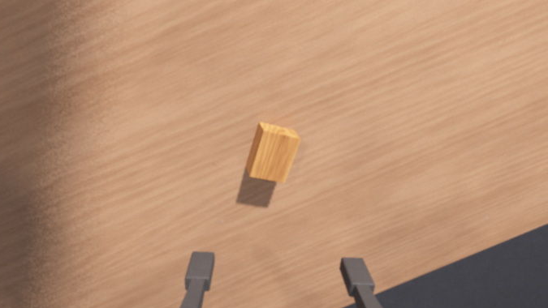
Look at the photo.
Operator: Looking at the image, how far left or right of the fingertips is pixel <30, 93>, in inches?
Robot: Left by 5.0 in.
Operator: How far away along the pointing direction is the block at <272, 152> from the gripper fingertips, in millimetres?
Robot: 56 mm.
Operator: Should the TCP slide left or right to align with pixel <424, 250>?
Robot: Right.
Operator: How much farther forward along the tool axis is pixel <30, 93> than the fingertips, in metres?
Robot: 0.047 m.
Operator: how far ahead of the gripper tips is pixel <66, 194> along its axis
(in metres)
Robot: 0.052 m.
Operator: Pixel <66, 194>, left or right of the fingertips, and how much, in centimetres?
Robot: Left by 12.5 cm.
